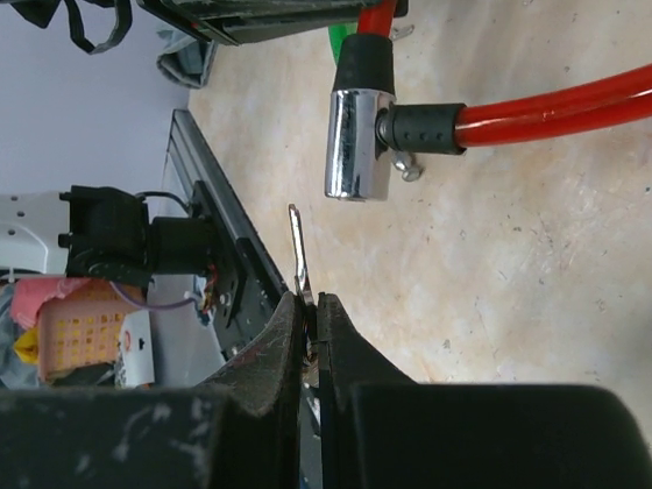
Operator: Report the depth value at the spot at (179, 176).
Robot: I'd say 67.7 cm.
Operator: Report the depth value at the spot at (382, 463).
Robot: I'd say 3.1 cm.
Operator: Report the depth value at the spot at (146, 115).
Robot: I'd say 70.5 cm.
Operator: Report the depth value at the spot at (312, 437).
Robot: I'd say 10.1 cm.
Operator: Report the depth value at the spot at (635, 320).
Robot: I'd say 14.3 cm.
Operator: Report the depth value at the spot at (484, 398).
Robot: I'd say 3.4 cm.
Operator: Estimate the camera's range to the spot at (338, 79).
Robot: About 16.6 cm from the camera.
